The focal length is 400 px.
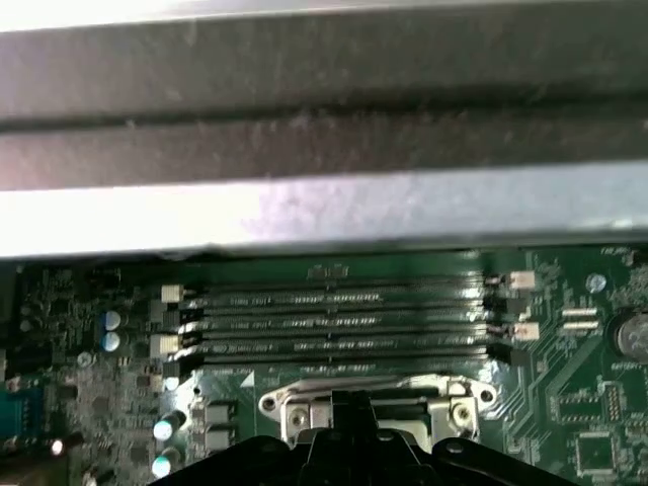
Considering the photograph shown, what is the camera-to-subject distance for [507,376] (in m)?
0.173

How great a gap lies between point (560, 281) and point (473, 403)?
0.066m

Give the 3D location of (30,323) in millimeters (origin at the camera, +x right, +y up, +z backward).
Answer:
(-131, -34, -178)

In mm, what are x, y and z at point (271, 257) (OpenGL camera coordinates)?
(-23, -4, -179)

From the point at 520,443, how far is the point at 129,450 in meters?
0.170

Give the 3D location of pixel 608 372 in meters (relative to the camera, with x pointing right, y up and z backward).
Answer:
(0.124, -0.054, -0.173)

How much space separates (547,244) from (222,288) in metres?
0.146

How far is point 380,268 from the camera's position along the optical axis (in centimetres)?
17.8

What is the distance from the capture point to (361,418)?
0.407ft

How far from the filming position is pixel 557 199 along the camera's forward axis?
3.1cm

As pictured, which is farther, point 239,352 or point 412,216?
point 239,352

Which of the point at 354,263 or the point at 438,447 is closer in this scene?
the point at 438,447

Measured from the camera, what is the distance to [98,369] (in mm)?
178

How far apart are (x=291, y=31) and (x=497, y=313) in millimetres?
164

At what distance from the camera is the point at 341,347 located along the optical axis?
0.174 meters

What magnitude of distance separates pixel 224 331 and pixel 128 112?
0.155 meters

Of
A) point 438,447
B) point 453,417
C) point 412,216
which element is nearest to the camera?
point 412,216

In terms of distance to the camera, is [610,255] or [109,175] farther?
[610,255]

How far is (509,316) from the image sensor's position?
0.164 m

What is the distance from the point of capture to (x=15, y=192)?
32mm

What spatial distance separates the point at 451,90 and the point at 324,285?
0.150m

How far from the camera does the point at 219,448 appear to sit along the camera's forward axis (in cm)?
16.6

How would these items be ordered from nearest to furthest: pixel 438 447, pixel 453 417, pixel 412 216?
pixel 412 216 → pixel 438 447 → pixel 453 417
